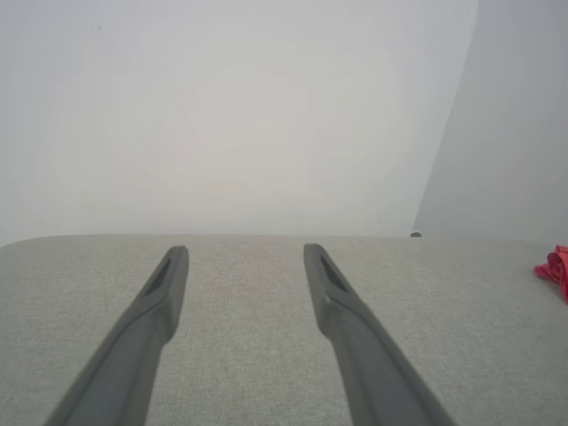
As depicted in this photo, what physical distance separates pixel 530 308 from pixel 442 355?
0.176m

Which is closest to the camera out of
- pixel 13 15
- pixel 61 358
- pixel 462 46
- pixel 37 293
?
pixel 61 358

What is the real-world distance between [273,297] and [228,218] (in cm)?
39.7

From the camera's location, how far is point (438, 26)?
630 millimetres

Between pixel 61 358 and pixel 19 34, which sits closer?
pixel 61 358

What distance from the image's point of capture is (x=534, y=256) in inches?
20.46

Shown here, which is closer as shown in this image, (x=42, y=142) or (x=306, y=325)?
(x=306, y=325)

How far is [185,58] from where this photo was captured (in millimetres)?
544

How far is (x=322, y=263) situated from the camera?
92mm

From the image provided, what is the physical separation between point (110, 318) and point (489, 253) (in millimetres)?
573

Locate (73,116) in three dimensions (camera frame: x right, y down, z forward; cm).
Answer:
(-43.2, -19.9, 53.9)

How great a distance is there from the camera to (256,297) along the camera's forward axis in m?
0.341

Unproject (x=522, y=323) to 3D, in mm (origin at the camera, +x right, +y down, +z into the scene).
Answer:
(273, 128, 356)

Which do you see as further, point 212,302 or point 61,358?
point 212,302

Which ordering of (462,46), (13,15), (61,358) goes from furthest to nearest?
(462,46) > (13,15) > (61,358)

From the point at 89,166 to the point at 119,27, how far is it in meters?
0.291

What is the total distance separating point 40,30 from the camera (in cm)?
46.3

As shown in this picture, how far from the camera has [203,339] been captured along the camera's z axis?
0.279 m

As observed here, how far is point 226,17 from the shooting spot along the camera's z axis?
530mm

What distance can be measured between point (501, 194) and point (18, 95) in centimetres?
120.0

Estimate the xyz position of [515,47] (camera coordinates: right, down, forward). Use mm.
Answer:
(537, -383, 690)

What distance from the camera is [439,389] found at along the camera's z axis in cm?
26.6

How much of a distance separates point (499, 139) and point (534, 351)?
0.639 meters
